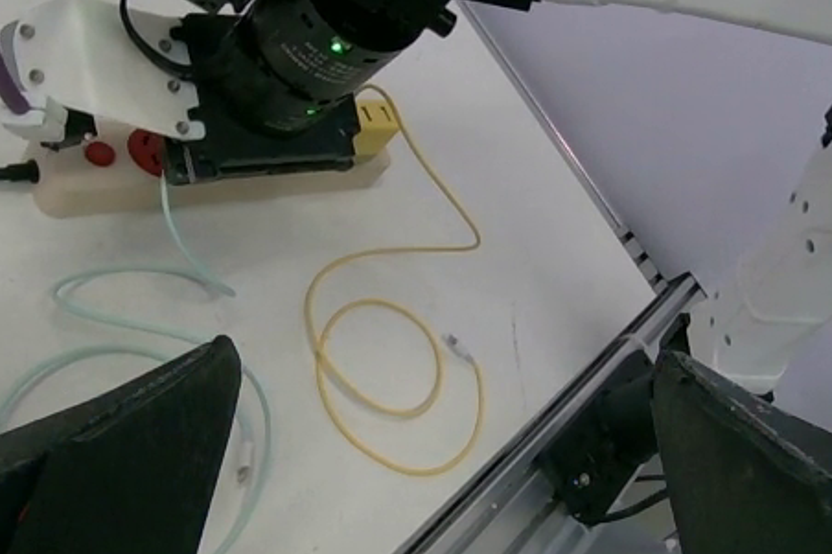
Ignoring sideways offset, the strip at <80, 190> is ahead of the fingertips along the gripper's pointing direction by 201 mm.
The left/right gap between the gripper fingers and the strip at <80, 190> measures 211 mm to the left.
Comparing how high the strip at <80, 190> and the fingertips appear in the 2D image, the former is higher.
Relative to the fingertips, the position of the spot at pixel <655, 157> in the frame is higher.
